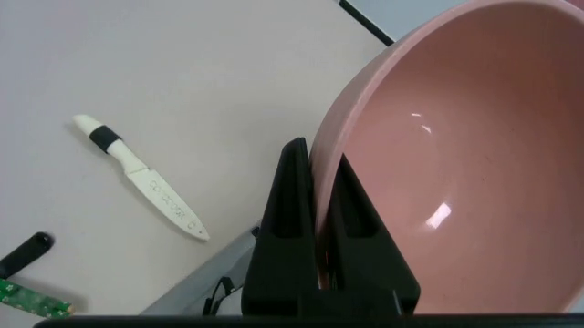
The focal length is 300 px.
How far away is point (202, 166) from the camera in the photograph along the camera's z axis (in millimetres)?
349

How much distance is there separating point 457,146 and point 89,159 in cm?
33.3

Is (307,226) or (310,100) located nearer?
(307,226)

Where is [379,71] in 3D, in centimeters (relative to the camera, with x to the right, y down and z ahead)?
(2.6, -2.8, 8.5)

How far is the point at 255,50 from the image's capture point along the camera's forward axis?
0.50 meters

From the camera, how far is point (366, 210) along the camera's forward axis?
0.08 metres

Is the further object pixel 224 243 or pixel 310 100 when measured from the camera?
pixel 310 100

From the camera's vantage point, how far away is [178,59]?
0.43m

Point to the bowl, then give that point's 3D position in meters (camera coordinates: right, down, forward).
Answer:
[464,146], at (0.091, -0.011, 0.154)

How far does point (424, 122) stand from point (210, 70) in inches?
14.16

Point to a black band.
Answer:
(105,138)

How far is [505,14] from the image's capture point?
0.10 meters

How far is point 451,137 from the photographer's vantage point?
15.4cm

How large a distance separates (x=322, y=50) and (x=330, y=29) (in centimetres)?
8.9

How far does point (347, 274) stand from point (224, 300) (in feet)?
0.86

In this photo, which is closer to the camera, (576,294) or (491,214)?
(576,294)

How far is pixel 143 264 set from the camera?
276 mm

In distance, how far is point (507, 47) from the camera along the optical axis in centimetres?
11.2

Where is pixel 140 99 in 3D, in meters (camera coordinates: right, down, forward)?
(-0.185, -0.085, 0.368)
